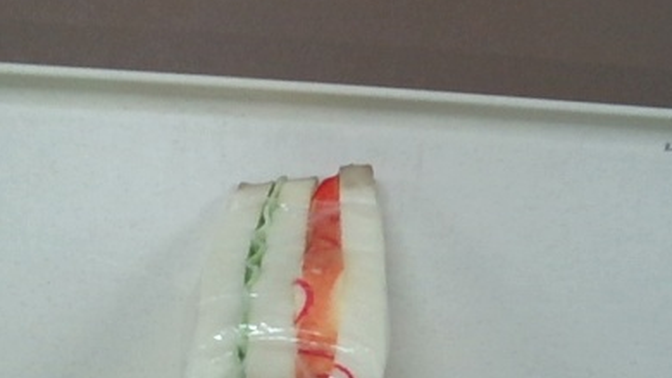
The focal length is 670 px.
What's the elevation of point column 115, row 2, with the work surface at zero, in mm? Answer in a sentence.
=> It's 0 millimeters up.
